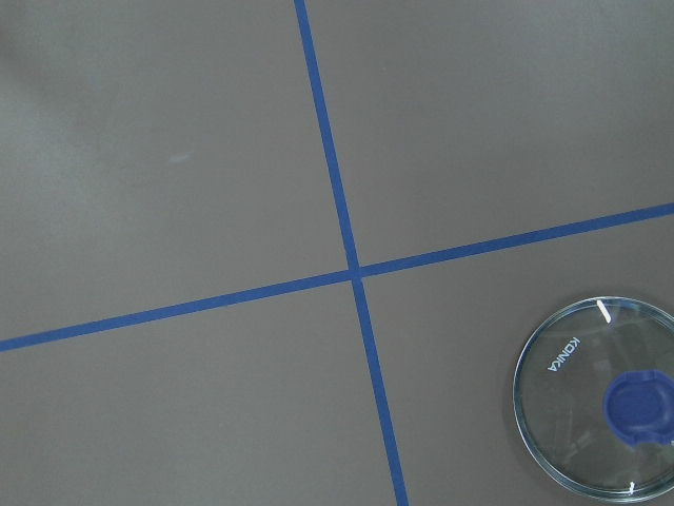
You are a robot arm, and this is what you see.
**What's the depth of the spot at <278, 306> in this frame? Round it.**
I'd say 0.46 metres.

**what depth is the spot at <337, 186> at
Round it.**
Depth: 0.47 metres.

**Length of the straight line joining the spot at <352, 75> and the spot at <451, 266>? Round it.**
Estimated: 0.21 metres.

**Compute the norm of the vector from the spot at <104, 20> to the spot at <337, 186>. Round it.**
About 0.30 metres.

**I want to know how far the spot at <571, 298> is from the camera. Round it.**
Close to 0.45 metres.

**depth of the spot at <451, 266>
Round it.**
The depth is 0.45 metres.

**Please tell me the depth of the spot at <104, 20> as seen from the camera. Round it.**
The depth is 0.50 metres.

